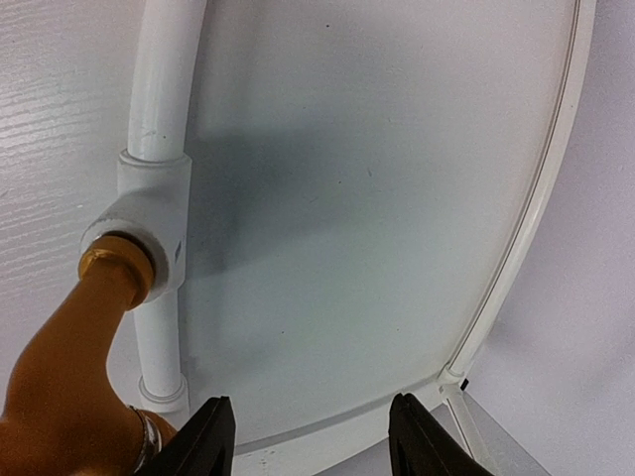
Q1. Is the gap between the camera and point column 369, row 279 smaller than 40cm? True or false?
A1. true

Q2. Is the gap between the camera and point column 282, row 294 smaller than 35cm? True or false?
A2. true

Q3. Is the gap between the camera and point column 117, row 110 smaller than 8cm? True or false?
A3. false

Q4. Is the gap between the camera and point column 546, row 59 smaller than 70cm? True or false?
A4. true

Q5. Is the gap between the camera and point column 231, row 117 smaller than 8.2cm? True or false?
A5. false

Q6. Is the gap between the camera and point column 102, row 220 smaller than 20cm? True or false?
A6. true

